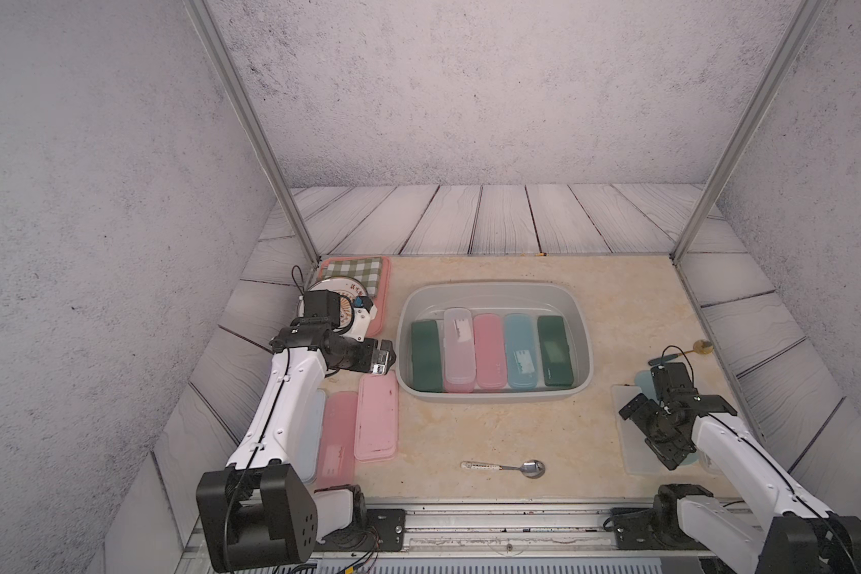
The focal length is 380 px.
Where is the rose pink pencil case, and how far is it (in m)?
(335, 459), 0.824 m
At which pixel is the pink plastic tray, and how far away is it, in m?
(385, 264), 1.208 m
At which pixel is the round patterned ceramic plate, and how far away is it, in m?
(346, 288), 1.121 m
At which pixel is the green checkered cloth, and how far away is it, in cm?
(368, 272), 117.5 cm
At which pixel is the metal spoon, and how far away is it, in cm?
(533, 468), 80.2 cm
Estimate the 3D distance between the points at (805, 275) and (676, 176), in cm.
40.4
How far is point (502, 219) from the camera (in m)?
1.168
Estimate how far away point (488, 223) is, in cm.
118.1
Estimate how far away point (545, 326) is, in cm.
104.9
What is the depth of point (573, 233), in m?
1.206
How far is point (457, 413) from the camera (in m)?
0.905
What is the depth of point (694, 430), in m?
0.587
